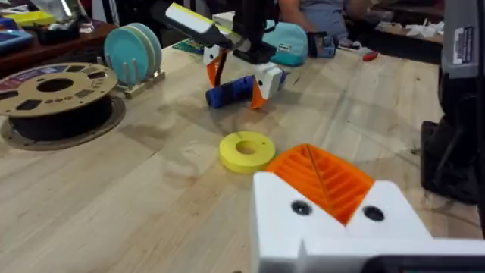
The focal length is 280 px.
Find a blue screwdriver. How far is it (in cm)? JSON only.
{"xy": [231, 91], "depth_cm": 56.0}
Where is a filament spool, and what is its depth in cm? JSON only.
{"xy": [53, 94], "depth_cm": 44.5}
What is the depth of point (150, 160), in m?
0.425
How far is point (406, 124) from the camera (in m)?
0.537
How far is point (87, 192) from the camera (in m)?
0.369
